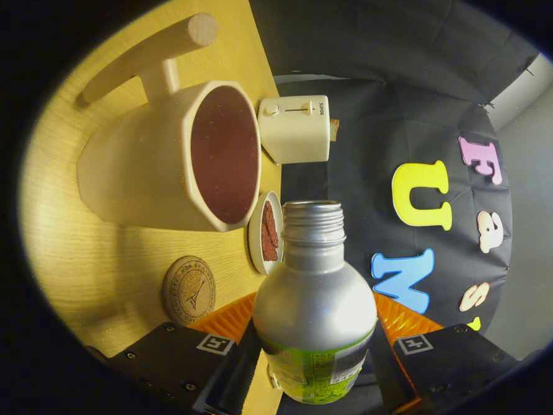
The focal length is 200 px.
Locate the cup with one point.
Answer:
(171, 157)

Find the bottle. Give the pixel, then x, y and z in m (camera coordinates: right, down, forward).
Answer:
(315, 303), at (0.015, 0.046, 0.075)

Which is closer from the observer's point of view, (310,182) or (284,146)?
(284,146)

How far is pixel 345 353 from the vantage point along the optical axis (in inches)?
2.65

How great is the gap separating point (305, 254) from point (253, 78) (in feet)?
1.522

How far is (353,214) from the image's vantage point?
2.095 feet

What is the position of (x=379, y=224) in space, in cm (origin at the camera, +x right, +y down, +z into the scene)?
(34.4, 6.7, 62.1)

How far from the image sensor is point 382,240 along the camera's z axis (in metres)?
0.614

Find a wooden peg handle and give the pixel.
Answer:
(156, 52)

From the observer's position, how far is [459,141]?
0.591 meters

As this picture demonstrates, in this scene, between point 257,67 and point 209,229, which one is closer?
point 209,229

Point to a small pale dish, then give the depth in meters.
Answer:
(266, 232), 0.367 meters

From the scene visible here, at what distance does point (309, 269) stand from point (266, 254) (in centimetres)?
27.4

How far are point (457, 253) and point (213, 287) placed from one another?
86.9 cm

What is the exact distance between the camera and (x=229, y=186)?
110 mm

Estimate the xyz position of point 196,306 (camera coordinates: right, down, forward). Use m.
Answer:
(-0.079, 0.103, 0.159)

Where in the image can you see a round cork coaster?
(189, 290)

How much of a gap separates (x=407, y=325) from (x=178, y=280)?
16.6 centimetres

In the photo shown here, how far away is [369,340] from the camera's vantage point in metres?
0.076

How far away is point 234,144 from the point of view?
11.0cm

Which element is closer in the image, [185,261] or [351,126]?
[185,261]

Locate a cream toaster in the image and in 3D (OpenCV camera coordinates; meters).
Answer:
(294,128), at (0.029, -0.174, 0.364)

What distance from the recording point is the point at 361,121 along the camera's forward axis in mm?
670
